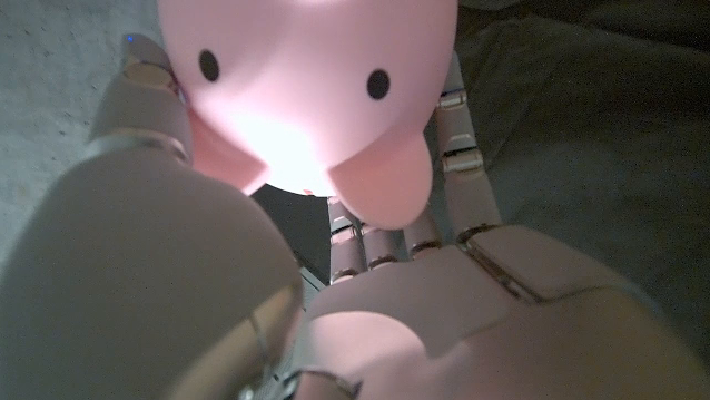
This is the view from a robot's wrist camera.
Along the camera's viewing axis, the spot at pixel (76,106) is 72 centimeters out.
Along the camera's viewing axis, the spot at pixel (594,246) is 44 centimeters out.
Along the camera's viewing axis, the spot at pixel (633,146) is 40 centimeters out.
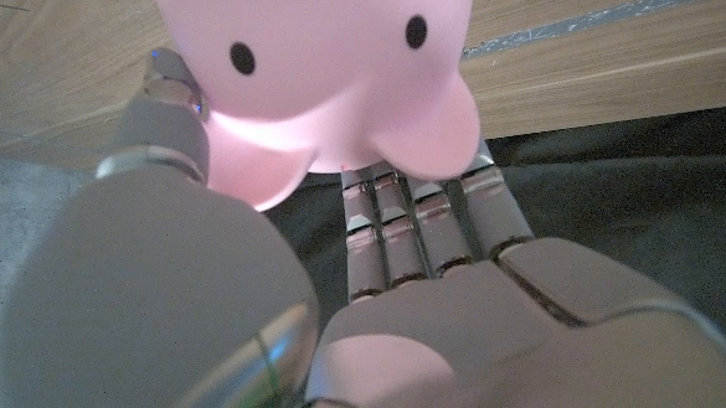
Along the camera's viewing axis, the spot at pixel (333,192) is 59 centimeters out.
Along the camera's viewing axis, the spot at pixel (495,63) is 26 centimeters out.
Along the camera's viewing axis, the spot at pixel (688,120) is 37 centimeters out.
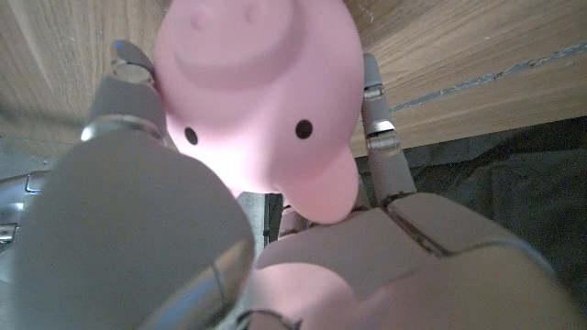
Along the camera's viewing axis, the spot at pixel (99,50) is 14 centimeters out.
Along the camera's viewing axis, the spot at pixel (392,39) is 14 centimeters out.
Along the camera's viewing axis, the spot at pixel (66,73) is 16 centimeters out.
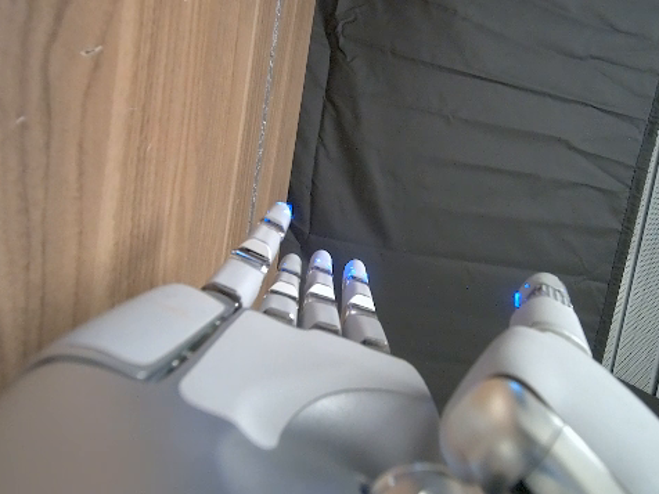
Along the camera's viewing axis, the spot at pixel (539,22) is 64 centimeters out.
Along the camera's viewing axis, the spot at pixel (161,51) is 18 centimeters out.
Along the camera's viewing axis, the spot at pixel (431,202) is 66 centimeters out.
